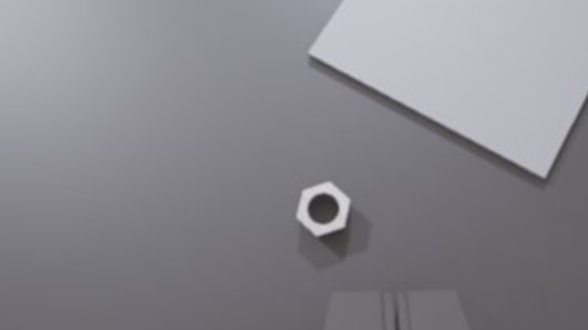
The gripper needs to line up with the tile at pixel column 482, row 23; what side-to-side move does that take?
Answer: 0.9 inches right
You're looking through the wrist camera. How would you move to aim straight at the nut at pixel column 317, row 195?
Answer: 0.6 inches left, then 0.5 inches up
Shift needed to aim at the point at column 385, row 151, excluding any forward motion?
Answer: 0.0 inches left, then 0.7 inches up
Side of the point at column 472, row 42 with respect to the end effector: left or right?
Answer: right
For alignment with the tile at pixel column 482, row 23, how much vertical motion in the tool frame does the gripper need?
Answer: 1.6 inches up
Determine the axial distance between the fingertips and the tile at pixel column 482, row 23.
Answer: about 2.0 inches
